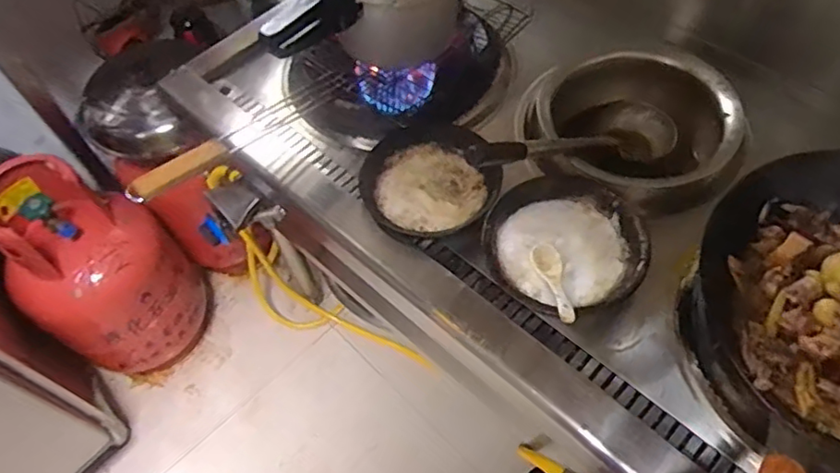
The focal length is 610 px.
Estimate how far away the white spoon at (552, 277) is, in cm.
71.2
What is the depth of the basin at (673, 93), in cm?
87.6
